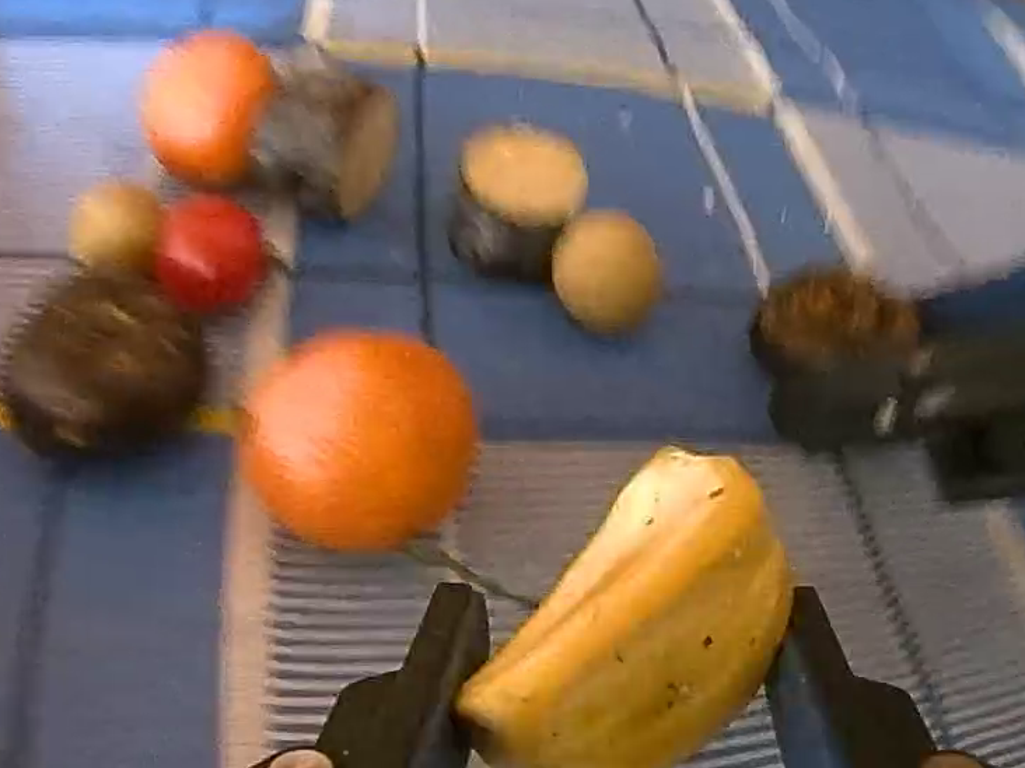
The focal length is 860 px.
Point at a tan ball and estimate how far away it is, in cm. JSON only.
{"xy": [601, 262], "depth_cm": 19.5}
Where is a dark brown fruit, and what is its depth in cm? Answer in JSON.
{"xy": [104, 370], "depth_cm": 13.2}
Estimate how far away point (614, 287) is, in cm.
19.6
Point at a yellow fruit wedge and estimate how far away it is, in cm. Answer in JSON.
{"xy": [656, 634], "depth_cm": 9.5}
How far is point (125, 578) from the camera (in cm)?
13.1
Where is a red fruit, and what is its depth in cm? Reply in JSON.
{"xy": [212, 262], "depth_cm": 16.4}
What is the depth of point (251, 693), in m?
0.126
